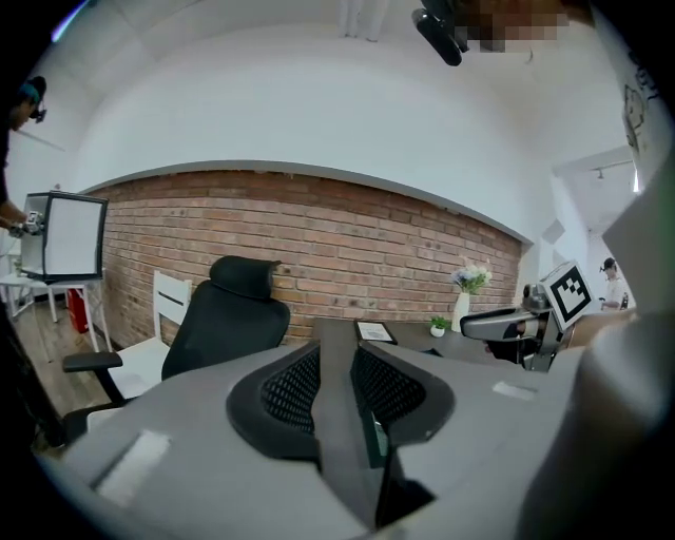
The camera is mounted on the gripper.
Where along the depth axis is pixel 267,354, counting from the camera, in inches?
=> 3.3 in
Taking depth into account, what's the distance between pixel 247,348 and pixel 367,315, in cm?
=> 56.3 cm
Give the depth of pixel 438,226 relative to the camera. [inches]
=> 31.8 in
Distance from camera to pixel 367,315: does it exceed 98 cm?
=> Nope
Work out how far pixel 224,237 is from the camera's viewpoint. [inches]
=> 26.4 in
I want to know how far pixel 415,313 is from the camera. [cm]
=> 82.1 cm
